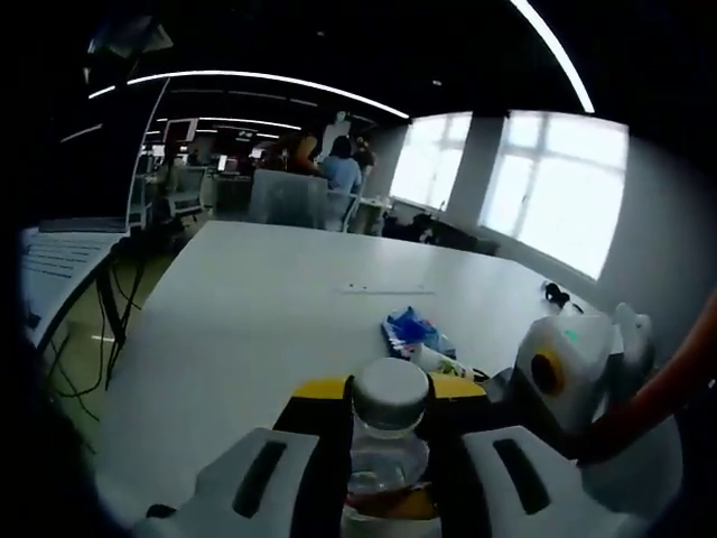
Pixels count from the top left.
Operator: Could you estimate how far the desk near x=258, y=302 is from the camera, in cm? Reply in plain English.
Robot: Roughly 40.9cm.
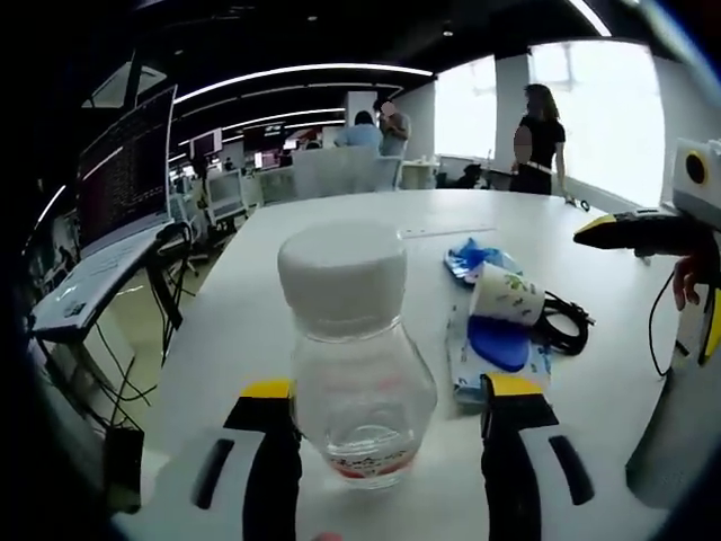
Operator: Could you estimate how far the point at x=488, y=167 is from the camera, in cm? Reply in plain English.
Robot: Roughly 273.8cm.
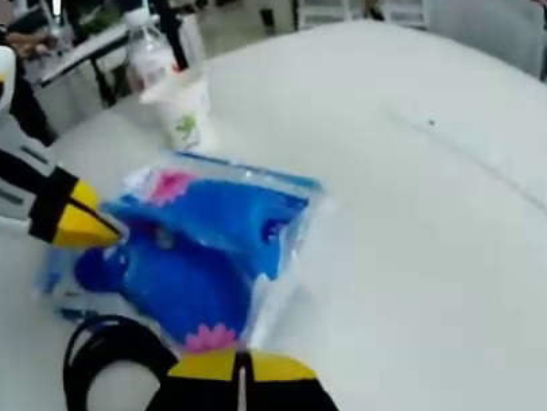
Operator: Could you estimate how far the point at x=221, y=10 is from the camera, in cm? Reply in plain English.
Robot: Roughly 407.2cm.
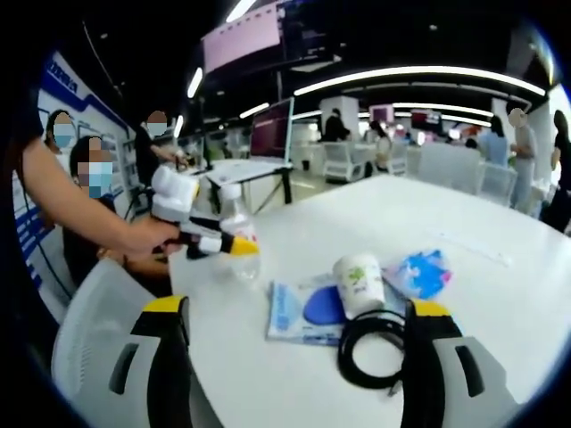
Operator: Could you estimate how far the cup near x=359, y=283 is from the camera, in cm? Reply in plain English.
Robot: Roughly 22.0cm.
